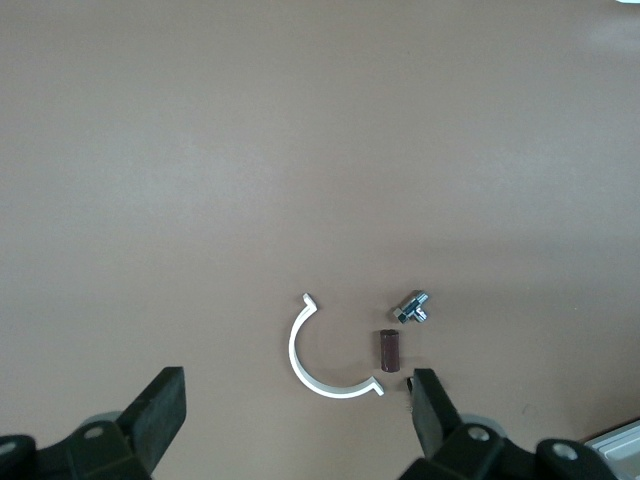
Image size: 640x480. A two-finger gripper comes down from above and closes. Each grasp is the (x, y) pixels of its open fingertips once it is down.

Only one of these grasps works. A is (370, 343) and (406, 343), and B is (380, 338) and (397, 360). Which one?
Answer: A

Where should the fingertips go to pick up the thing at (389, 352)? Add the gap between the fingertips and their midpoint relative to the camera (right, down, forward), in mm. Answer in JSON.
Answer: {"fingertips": [[374, 350], [402, 348]], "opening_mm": 46, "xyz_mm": [105, 168, 620]}

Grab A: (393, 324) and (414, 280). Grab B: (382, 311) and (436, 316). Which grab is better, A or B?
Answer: B

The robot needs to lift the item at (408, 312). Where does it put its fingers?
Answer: [[403, 296], [426, 323]]

